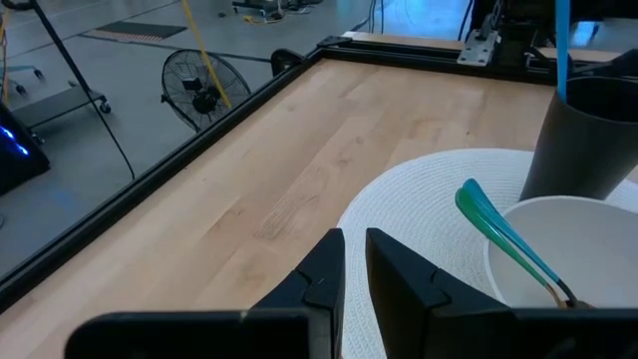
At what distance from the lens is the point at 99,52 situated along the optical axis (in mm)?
3619

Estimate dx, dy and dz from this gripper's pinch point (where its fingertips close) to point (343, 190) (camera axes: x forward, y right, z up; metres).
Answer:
(0.275, 0.016, 0.010)

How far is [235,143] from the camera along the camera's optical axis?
0.480 metres

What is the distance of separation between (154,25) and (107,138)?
114.68 inches

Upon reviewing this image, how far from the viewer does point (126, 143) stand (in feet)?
6.999

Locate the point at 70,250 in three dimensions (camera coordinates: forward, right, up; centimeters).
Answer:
(33.6, -26.4, -7.1)

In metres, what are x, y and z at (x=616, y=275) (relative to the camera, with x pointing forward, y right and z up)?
(0.243, 0.224, -0.070)

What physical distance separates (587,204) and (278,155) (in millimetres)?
339

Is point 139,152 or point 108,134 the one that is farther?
point 108,134

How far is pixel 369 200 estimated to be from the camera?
0.365 m

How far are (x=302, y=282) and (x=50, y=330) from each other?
333 millimetres

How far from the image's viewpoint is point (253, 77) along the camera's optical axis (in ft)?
9.257

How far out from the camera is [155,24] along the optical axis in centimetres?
437.4

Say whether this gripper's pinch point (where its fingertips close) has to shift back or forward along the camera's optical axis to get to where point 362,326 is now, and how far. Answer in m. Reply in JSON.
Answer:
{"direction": "forward", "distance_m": 0.150}

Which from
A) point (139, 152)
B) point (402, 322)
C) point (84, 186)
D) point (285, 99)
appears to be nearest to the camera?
point (402, 322)

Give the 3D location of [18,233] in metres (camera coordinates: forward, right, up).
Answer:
(1.577, -1.495, -0.250)

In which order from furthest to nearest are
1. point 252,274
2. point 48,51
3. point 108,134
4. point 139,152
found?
point 48,51 > point 108,134 > point 139,152 > point 252,274

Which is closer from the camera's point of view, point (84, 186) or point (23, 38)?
point (84, 186)

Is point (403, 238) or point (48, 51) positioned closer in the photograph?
point (403, 238)

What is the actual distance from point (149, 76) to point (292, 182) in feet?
10.439

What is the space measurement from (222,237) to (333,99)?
1.055ft

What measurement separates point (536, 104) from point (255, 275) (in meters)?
0.484

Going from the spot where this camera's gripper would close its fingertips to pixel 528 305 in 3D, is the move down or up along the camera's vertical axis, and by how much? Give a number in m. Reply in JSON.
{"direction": "down", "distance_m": 0.077}

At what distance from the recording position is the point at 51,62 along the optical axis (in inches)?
134.00

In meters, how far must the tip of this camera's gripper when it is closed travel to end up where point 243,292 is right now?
0.217

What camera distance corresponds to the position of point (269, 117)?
529 millimetres

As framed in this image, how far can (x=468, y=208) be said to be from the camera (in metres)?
0.228
